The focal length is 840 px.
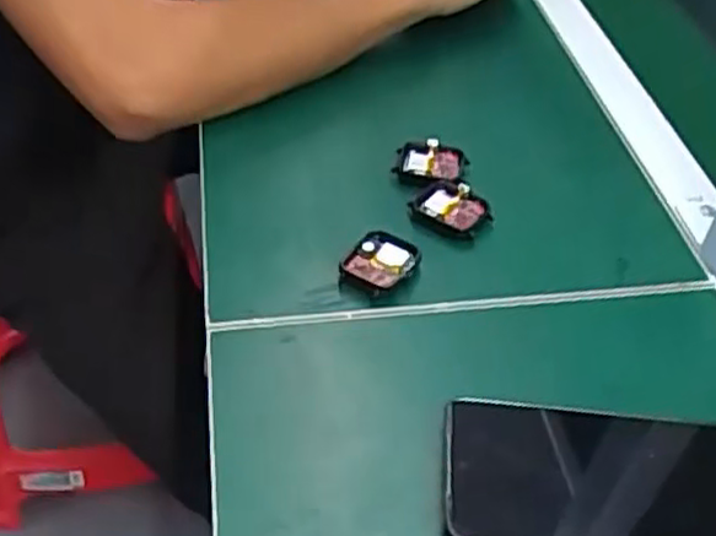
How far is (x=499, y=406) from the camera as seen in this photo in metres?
0.41

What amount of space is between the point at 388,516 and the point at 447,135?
284 mm

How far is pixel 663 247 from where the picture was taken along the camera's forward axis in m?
0.51

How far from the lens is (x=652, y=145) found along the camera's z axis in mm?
1052

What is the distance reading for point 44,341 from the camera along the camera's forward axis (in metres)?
0.80

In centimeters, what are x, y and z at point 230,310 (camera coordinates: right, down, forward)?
(-7.0, 2.4, 46.4)

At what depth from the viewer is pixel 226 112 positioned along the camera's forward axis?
23.53 inches

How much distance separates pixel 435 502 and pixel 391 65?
1.144 ft

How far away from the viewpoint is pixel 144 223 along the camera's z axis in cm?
65.3

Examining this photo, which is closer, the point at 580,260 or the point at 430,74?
the point at 580,260

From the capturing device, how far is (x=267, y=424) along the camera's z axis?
16.40 inches

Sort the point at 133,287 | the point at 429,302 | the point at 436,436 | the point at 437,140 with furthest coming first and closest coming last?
1. the point at 133,287
2. the point at 437,140
3. the point at 429,302
4. the point at 436,436

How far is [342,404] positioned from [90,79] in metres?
0.27

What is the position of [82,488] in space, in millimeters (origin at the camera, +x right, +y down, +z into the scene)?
(-355, 285, 1098)

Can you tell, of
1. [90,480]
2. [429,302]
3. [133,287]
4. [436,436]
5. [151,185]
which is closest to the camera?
[436,436]

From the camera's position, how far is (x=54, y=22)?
1.721 ft

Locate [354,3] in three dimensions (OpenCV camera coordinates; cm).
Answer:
(-0.2, -18.5, 58.8)

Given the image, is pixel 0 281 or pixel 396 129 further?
pixel 0 281

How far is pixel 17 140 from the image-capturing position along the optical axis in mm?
621

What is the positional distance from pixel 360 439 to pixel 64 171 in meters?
0.34

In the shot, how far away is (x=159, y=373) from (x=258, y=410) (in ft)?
1.26

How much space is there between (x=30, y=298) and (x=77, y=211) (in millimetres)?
146

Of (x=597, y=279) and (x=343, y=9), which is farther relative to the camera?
(x=343, y=9)
